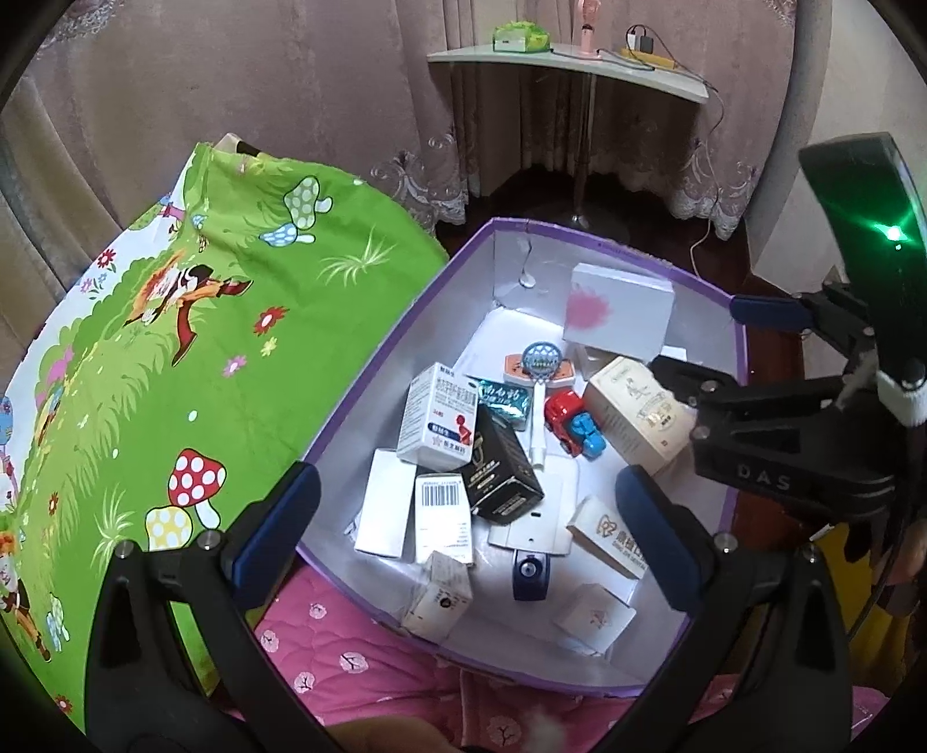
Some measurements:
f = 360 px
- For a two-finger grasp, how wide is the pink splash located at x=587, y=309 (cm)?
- Around 4 cm.
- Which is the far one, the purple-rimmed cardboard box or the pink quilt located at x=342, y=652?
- The purple-rimmed cardboard box.
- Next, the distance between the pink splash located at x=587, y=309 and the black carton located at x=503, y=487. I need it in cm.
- Around 16 cm.
